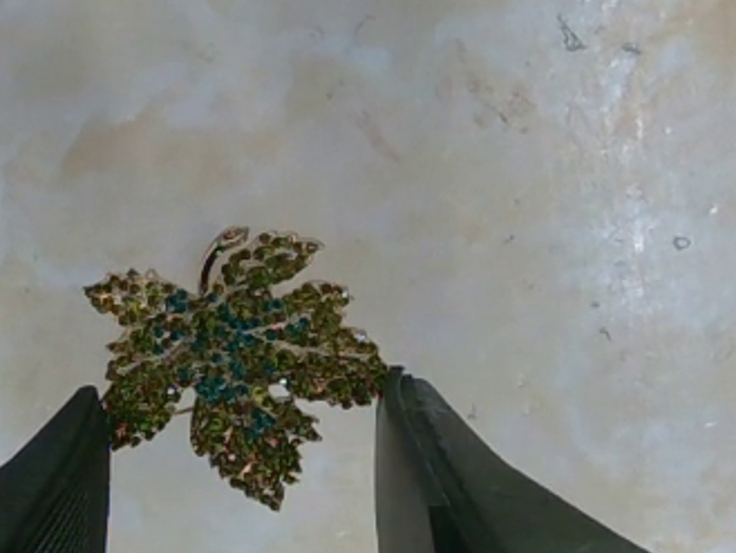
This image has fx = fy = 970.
Point x=455, y=551 is how far from the camera? Answer: 9.9cm
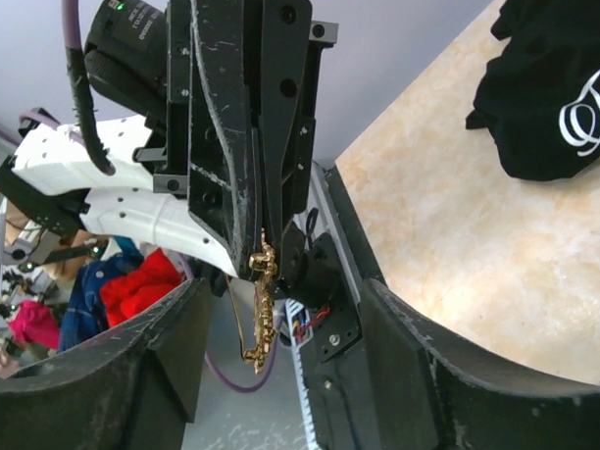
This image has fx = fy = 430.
Point x=445, y=351 is how far from the camera? Answer: 8.3cm
